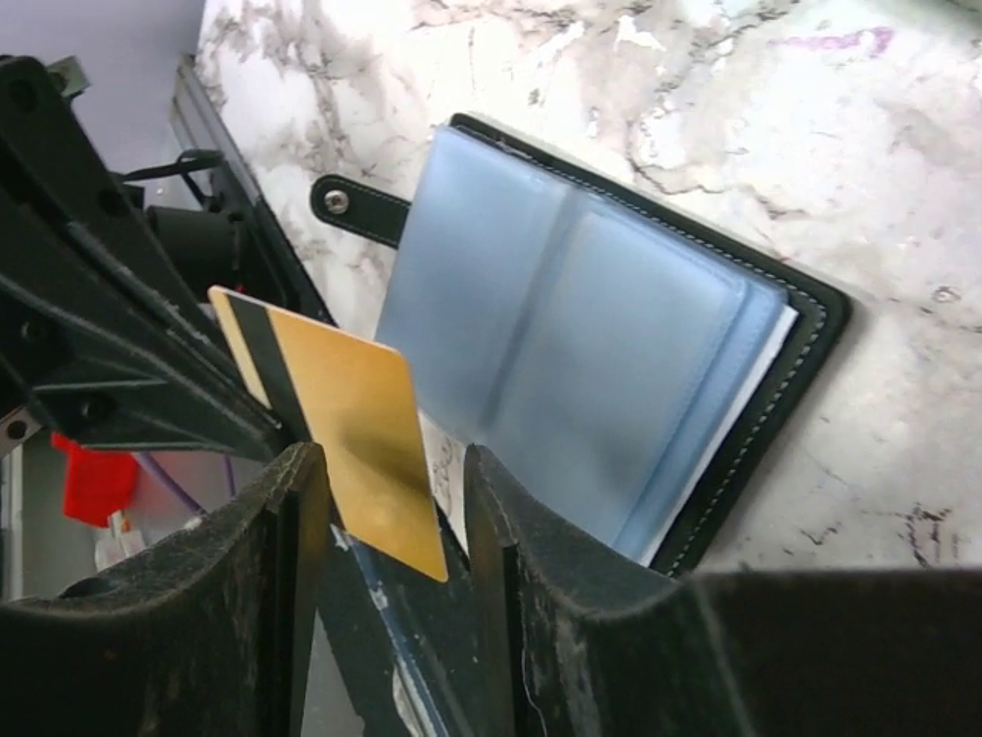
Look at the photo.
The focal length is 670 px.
Operator: does the gripper need to shift left to line up with the black card holder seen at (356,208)
True or false?
Robot: True
Operator: Relative to where the hand is now, is the gold credit card seen at (329,376) left or right?
Robot: Left
Operator: How far ahead of the fingertips, along the gripper's axis, is the black card holder?
Robot: 15.0 centimetres
Operator: Estimate how much forward motion is left before the fingertips come level with the gold credit card seen at (329,376).
Robot: 0.9 centimetres
